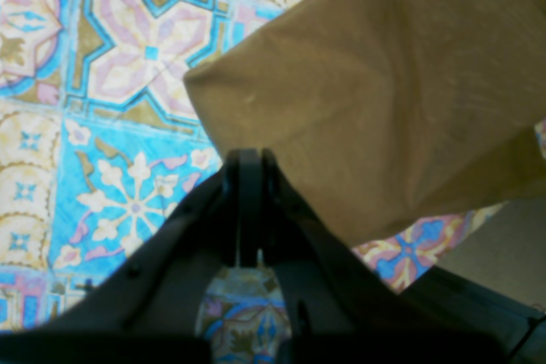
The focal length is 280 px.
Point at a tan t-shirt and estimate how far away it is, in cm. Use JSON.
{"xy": [377, 112], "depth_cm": 16.8}
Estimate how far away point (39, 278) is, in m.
0.156
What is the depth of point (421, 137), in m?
0.172
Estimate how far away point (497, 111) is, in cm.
17.5
